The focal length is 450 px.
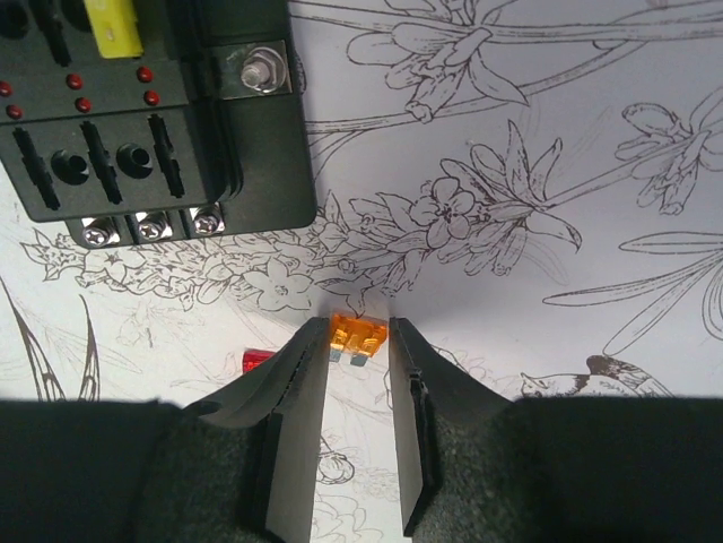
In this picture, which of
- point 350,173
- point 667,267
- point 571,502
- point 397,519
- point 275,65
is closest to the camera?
point 571,502

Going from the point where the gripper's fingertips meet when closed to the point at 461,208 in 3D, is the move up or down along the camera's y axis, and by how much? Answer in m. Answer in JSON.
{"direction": "up", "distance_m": 0.038}

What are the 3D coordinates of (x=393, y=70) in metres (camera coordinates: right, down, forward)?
(0.007, -0.052, 0.113)

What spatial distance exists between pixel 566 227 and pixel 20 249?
167 millimetres

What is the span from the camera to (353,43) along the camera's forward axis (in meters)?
0.11

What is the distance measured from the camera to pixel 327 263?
14.0cm

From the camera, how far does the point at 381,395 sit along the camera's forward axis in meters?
0.17

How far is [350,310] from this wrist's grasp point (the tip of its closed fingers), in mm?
6

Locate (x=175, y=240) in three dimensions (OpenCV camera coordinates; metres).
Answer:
(-0.055, -0.010, 0.127)

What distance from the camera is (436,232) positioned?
13.7 cm

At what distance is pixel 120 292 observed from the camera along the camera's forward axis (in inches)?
5.56

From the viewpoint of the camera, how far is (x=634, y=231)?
0.14 m

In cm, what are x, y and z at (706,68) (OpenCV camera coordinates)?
(9.1, -5.5, 11.7)

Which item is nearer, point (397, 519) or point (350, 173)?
point (350, 173)

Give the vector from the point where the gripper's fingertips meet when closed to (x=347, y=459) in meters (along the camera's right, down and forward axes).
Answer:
(-0.002, 0.061, 0.039)

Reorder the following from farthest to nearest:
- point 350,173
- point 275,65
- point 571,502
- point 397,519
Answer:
point 397,519 → point 350,173 → point 275,65 → point 571,502

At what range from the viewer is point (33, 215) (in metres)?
0.11

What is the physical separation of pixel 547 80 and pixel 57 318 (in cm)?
16.6

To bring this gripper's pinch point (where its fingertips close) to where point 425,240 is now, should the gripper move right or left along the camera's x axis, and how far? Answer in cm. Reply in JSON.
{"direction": "right", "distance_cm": 2.4}

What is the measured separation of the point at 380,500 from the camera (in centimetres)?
20.3

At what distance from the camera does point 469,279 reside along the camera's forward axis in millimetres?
146

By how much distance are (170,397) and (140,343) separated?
0.086 ft

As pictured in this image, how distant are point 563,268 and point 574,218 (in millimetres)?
18

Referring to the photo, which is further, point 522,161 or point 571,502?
point 522,161

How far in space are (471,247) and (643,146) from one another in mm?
56

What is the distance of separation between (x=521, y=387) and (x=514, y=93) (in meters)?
0.11
